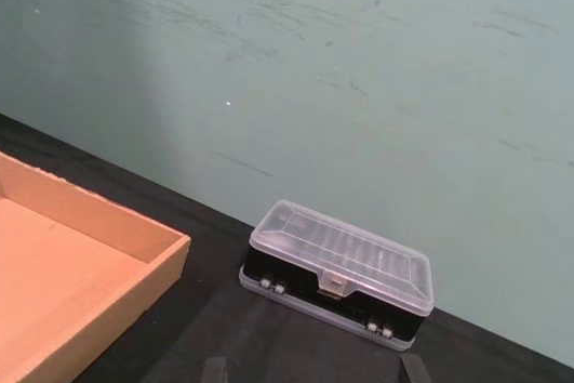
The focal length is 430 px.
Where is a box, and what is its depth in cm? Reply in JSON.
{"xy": [323, 267], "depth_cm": 33.7}
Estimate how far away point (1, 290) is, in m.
0.278
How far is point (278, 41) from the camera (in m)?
0.638
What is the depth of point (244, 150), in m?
0.721
